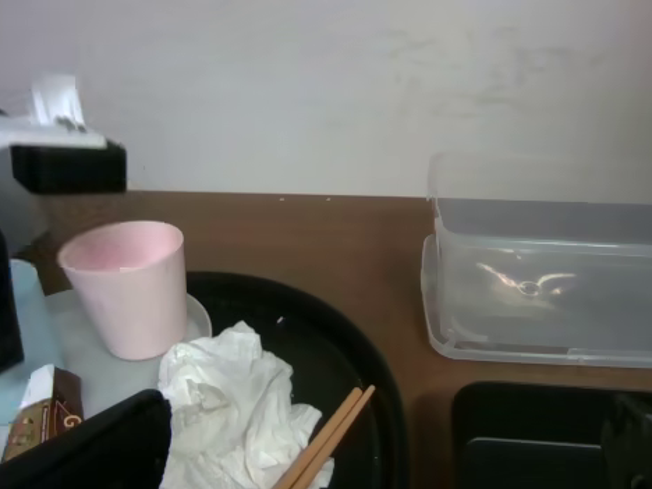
Query: In the real world, how long is the pink cup?
Result: About 3.9 inches.
Query: Depth estimate for the pink cup, please.
Result: Close to 11.7 inches.
